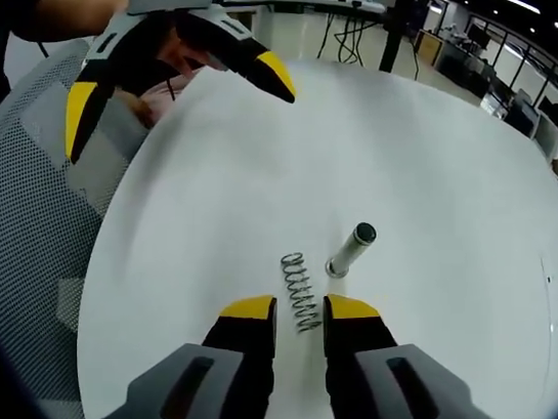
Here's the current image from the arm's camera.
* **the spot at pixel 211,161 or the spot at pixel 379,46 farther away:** The spot at pixel 379,46
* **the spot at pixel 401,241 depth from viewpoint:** 0.157 m
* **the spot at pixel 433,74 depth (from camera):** 2.687 m
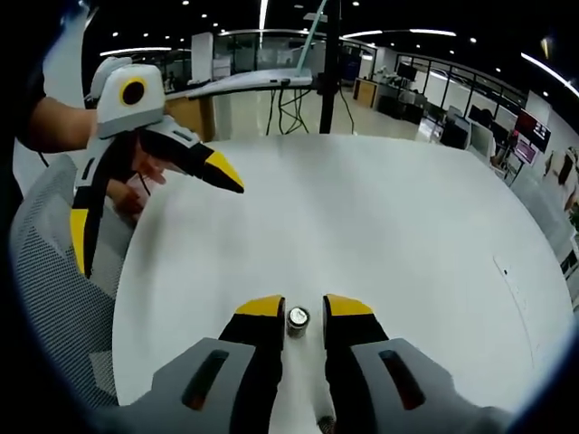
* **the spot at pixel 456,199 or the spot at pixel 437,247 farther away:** The spot at pixel 456,199
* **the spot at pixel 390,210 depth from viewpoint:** 0.274 m
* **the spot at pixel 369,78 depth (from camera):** 4.091 m
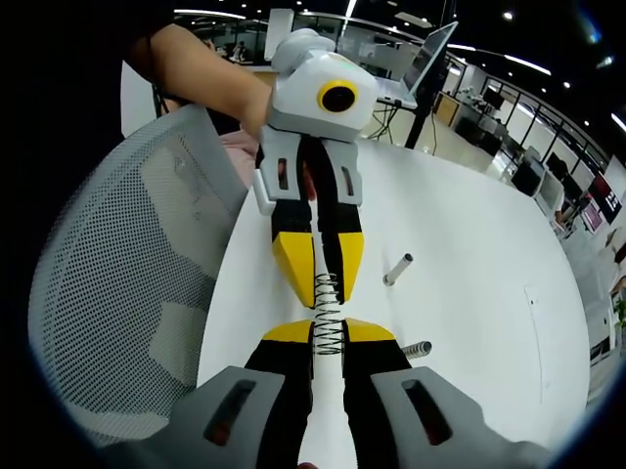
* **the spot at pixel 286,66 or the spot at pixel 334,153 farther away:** The spot at pixel 334,153
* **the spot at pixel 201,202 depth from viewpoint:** 0.241 m
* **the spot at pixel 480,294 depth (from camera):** 0.257 m
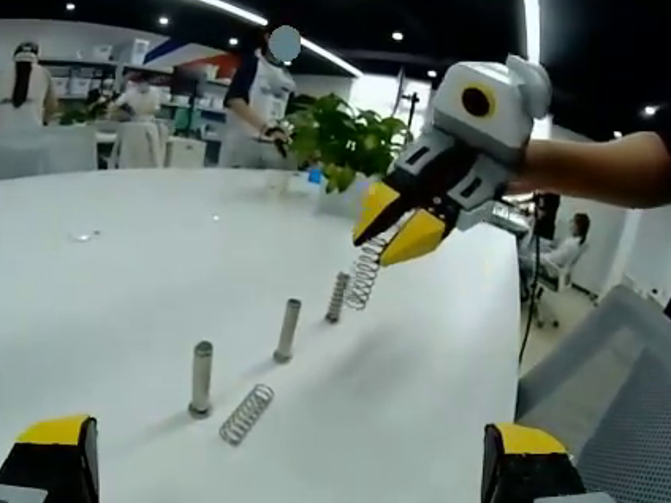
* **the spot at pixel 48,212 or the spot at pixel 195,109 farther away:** The spot at pixel 195,109
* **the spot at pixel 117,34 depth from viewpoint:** 3.164 m
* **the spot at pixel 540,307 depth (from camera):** 3.236 m
